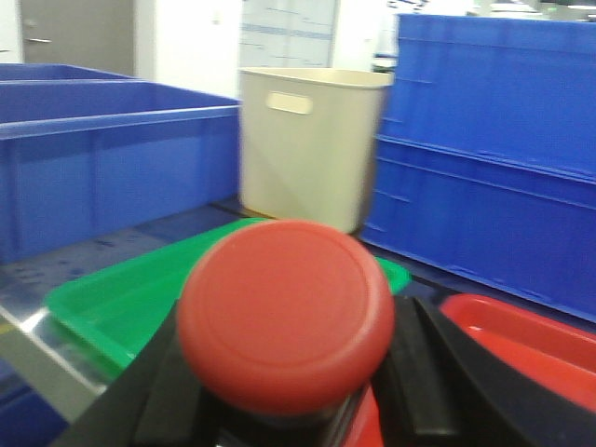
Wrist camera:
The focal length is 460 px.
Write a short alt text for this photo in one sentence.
A rounded red object in front of dark gripper parts, with green and red trays and blue and beige bins behind it.
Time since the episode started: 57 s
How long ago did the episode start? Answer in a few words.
57 seconds ago
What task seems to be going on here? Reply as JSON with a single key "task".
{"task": "picking up or moving an object among coloured trays and bins"}
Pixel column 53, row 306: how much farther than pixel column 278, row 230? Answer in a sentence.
The distance from the camera to pixel column 53, row 306 exceeds that to pixel column 278, row 230 by 33.8 centimeters.
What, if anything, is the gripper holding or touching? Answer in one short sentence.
It seems to be holding a smooth, rounded red object.
